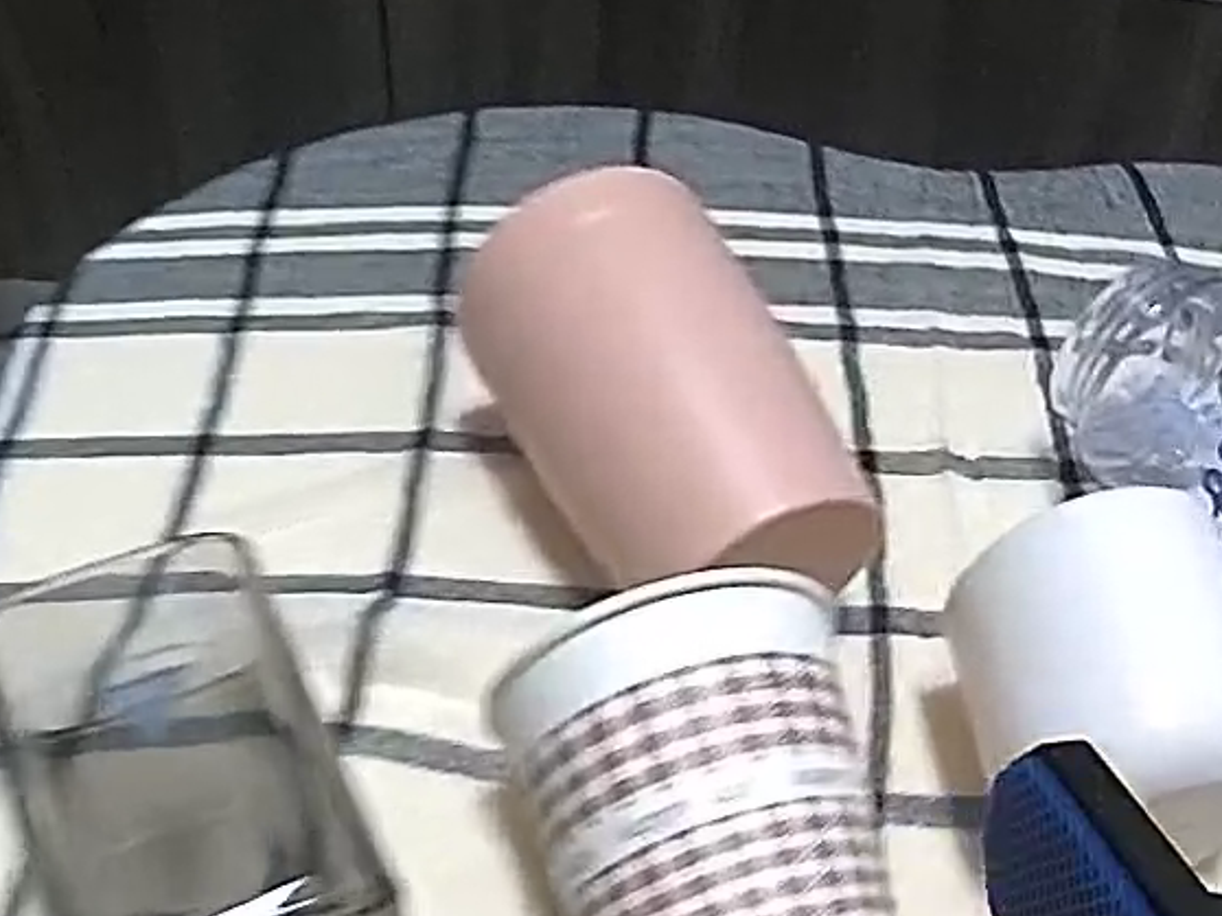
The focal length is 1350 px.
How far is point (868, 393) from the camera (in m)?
0.375
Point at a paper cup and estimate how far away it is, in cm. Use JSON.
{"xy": [682, 748], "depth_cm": 22.6}
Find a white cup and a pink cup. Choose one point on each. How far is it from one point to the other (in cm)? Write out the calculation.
White cup: at (1096, 621), depth ≈ 24.0 cm
Pink cup: at (658, 402), depth ≈ 29.7 cm
Difference in the image plane ≈ 9.1 cm
Depth difference = 29.7 − 24.0 = 5.7 cm
Straight-line distance = √(difference in the image plane² + depth difference²) = √(9.1² + 5.7²) = 10.7 cm
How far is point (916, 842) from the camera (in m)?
0.271
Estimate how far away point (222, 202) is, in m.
0.465
